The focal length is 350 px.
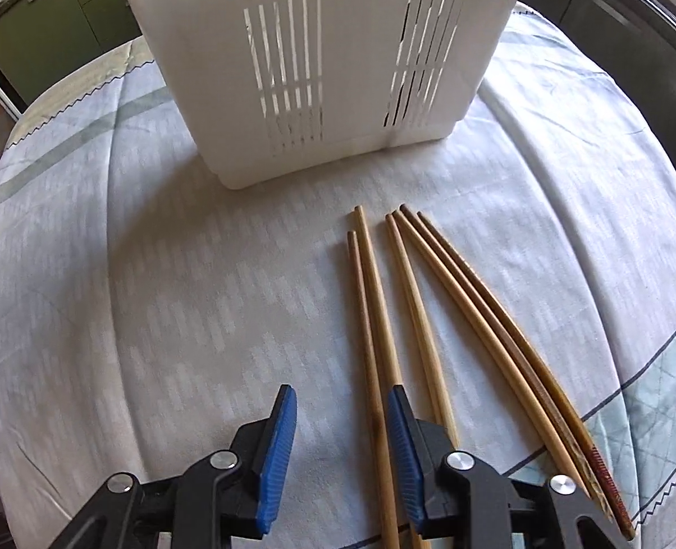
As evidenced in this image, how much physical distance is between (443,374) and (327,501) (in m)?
0.072

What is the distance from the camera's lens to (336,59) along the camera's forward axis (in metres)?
0.108

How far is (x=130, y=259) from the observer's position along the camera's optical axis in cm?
15.3

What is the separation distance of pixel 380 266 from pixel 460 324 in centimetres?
4.3

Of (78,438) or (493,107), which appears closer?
(78,438)

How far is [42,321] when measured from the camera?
5.50 inches

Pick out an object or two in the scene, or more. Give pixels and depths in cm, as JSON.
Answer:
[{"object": "tablecloth", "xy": [146, 291], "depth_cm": 14.7}, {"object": "white slotted utensil holder", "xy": [331, 56], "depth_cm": 10.6}]

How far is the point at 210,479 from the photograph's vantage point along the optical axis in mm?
66

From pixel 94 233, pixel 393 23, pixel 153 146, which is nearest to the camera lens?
pixel 393 23

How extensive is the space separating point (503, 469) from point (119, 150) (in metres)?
0.274

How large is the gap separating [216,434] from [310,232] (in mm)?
98

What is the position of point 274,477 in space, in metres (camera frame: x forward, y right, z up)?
(0.075, -0.016, -0.051)

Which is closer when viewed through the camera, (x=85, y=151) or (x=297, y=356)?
(x=297, y=356)

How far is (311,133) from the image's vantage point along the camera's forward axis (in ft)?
0.473

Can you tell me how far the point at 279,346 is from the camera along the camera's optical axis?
0.139m

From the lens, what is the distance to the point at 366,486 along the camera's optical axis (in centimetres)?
11.9

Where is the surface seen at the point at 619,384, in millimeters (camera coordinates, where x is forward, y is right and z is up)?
(133, 152, -54)

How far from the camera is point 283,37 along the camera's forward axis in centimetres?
9.2
